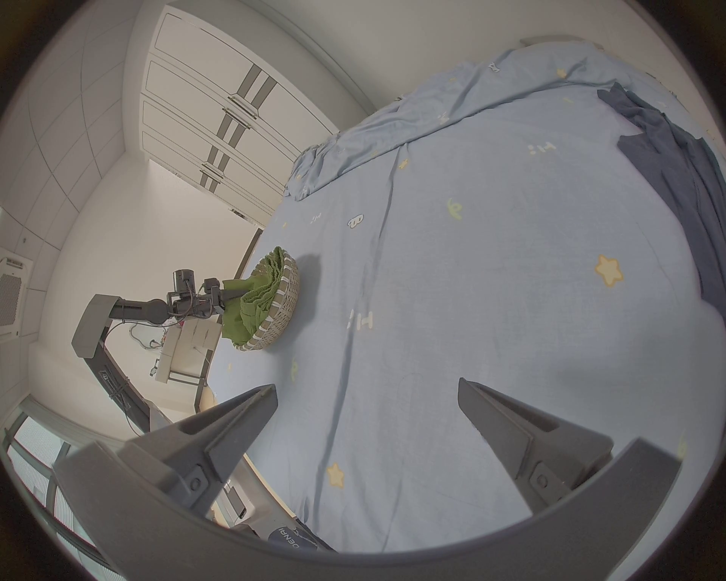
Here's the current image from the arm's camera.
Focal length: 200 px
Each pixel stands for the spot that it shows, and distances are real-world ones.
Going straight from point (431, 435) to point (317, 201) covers 0.746 meters.
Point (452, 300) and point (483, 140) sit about 0.349 meters from each other.
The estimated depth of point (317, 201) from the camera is 0.682 meters.
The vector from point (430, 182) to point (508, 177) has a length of 0.149 meters.
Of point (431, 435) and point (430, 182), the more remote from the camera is point (430, 182).
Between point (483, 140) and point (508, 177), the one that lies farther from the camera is point (483, 140).
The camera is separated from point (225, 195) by 1.663 meters.
